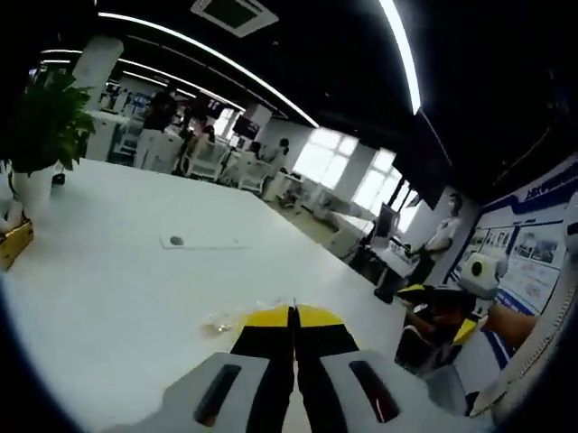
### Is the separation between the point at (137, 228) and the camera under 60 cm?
yes

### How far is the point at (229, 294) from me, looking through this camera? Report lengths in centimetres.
38.2

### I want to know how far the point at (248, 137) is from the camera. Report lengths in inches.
142.4

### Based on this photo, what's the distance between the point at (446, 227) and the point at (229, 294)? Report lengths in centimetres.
246.9

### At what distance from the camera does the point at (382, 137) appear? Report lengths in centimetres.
396.2

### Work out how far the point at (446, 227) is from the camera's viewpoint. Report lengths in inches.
70.2

